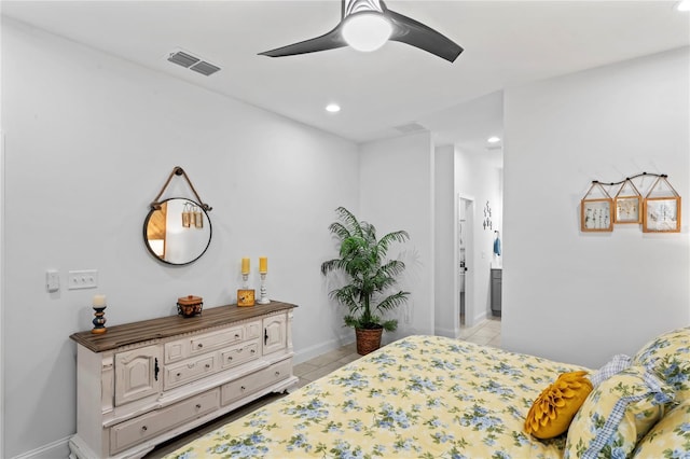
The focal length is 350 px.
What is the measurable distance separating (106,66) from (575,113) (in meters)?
3.56

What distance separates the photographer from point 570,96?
112 inches

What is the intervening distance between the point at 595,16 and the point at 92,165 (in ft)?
11.1

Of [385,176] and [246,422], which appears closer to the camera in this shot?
[246,422]

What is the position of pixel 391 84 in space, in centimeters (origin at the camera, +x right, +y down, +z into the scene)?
(41, -126, 307)

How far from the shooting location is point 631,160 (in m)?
2.59

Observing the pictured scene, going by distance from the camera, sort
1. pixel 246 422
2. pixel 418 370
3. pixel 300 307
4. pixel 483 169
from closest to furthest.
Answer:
pixel 246 422 < pixel 418 370 < pixel 300 307 < pixel 483 169

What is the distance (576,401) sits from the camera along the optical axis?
1.36 meters

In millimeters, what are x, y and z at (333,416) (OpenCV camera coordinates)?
(-49, 808, 1528)

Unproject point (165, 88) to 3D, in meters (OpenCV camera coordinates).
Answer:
(-1.46, -1.14, 2.88)

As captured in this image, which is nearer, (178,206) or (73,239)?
(73,239)

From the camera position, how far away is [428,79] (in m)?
2.96

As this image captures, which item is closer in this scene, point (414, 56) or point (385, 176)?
point (414, 56)

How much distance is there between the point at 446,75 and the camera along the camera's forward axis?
114 inches

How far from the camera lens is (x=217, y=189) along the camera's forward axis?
325 cm

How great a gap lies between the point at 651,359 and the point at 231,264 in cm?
302

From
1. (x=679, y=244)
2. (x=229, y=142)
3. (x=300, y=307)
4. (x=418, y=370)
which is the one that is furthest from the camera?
(x=300, y=307)

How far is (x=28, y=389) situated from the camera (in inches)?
86.0

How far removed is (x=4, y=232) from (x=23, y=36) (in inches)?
47.9

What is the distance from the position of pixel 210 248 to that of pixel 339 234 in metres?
1.79

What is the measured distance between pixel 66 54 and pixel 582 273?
13.2 feet

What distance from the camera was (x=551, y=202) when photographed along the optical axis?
2.91 meters

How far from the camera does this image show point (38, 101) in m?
2.24
